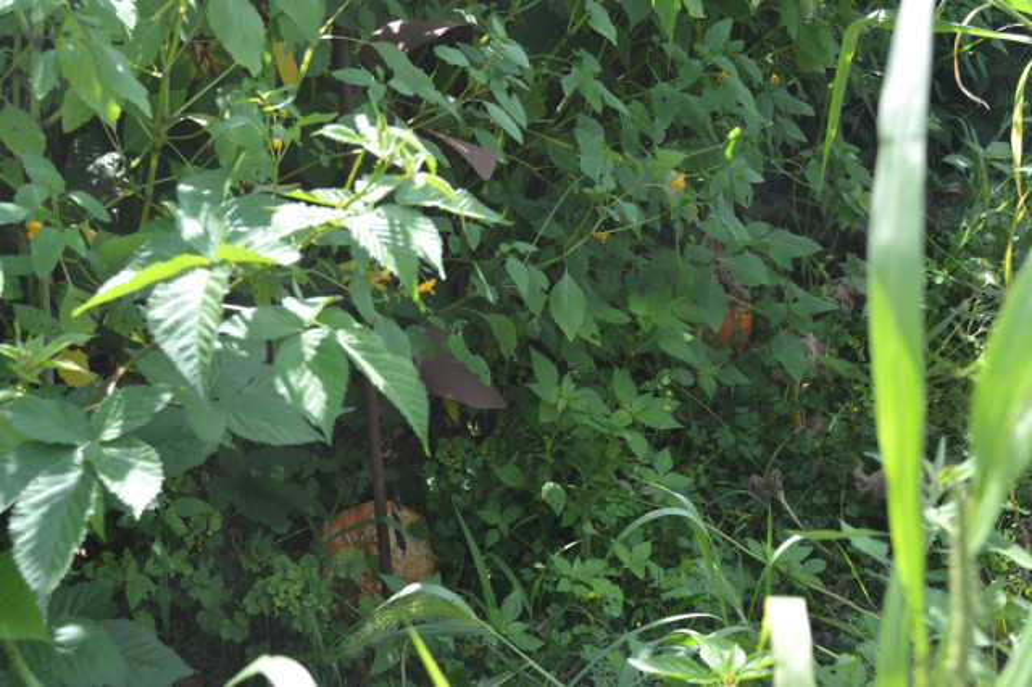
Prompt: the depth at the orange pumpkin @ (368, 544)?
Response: 2.064 meters

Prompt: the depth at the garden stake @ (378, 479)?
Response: 1.895 meters

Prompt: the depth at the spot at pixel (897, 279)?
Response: 1.002 meters

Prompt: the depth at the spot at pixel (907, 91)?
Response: 1.008 meters

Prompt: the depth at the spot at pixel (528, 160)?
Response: 2.189 meters

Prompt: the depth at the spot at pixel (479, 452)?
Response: 2.161 meters

